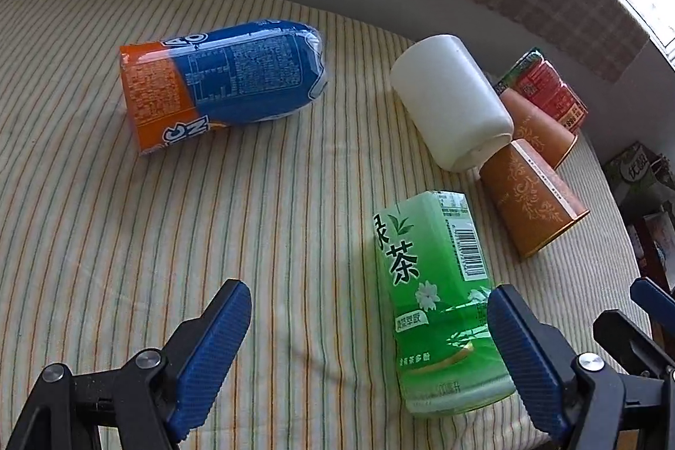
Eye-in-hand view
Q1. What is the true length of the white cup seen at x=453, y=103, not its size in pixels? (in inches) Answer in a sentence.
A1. I make the white cup seen at x=453, y=103 about 4.3in.

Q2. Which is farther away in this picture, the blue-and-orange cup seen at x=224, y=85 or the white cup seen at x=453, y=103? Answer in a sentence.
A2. The white cup is further.

